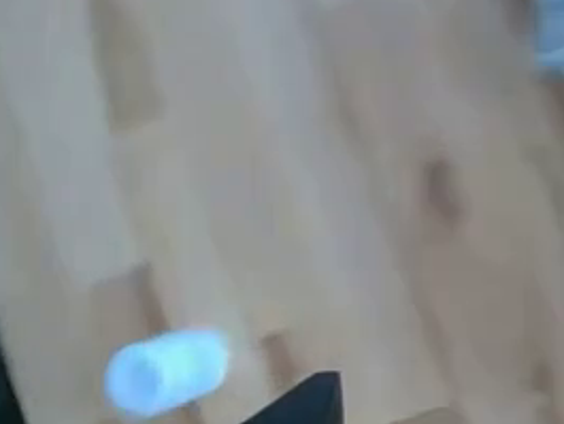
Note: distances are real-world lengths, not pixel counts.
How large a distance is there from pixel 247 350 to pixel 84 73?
0.559 feet

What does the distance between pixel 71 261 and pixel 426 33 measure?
0.220 metres

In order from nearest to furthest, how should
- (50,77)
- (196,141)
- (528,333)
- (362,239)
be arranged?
(528,333) < (362,239) < (196,141) < (50,77)

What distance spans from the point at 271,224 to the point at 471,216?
0.102 m

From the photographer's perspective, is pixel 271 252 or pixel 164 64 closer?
pixel 271 252

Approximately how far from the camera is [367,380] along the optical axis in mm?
338

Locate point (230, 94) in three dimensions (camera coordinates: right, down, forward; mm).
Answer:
(-24, -59, 372)

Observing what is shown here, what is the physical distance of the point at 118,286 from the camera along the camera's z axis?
384 mm

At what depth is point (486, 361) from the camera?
321mm

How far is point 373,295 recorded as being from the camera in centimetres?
34.1

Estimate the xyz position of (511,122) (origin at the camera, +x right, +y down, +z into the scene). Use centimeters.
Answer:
(11.2, -4.4, 32.7)

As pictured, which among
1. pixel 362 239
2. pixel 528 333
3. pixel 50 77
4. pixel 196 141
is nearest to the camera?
pixel 528 333

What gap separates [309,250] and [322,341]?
1.84 inches

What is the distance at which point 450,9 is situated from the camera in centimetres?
34.1

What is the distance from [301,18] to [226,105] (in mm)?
58

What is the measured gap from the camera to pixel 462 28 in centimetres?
33.8

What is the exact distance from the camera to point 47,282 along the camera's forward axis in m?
0.396

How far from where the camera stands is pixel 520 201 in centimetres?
32.2

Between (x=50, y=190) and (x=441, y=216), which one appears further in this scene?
(x=50, y=190)

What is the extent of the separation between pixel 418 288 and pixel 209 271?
0.108 metres

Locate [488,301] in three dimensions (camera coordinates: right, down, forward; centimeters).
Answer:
(10.0, 4.3, 32.3)

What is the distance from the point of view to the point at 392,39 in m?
0.349

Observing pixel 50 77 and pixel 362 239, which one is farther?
pixel 50 77
